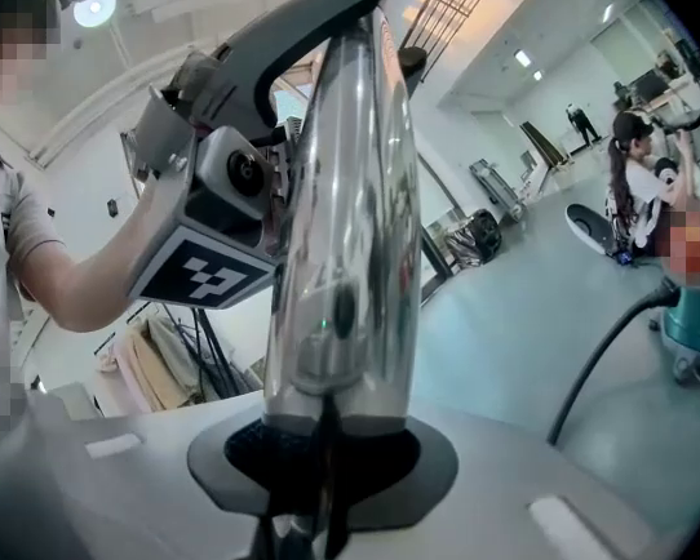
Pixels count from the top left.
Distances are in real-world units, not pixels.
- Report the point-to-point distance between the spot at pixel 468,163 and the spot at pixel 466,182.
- Roughly 0.44 meters
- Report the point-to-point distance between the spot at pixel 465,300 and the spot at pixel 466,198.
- Roughly 1.63 meters
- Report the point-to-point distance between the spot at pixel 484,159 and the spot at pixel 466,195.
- Roughly 1.12 meters
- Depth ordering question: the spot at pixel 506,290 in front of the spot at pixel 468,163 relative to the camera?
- Yes
